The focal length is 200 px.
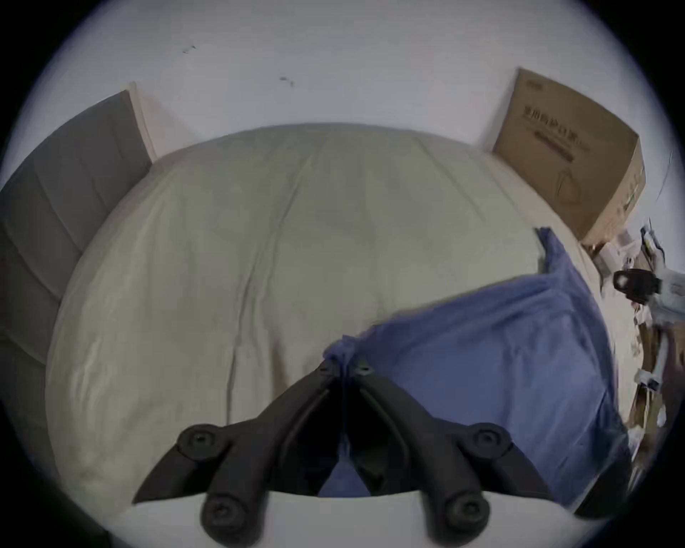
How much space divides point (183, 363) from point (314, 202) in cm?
25.6

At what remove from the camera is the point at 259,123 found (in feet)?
1.777

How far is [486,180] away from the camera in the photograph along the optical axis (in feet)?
1.394

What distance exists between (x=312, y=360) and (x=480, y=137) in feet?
3.464

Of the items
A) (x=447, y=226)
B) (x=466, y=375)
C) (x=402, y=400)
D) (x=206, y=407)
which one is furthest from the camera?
(x=447, y=226)

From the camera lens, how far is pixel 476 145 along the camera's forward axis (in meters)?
0.668

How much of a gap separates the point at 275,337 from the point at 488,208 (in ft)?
1.426

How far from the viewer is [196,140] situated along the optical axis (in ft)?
1.694

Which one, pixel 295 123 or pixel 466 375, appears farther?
pixel 295 123

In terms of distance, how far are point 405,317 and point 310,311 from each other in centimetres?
9.0

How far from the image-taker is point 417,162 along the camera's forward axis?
40.7cm

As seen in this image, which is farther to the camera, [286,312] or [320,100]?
[320,100]

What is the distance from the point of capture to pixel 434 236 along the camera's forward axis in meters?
0.255

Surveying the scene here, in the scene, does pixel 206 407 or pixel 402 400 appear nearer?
pixel 402 400

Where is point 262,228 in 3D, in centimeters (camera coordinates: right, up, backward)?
(-10.3, 5.9, -24.0)

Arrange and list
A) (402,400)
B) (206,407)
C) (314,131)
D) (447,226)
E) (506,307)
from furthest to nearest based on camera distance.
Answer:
(314,131) → (447,226) → (506,307) → (206,407) → (402,400)

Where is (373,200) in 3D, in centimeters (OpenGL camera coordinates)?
(4.7, 11.3, -29.1)

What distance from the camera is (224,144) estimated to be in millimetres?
448

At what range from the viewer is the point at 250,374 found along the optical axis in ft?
0.473

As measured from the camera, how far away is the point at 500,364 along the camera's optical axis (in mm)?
157

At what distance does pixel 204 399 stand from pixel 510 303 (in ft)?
1.138

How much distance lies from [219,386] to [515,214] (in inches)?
23.13

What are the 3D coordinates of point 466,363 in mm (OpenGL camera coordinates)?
(119, -85, -160)
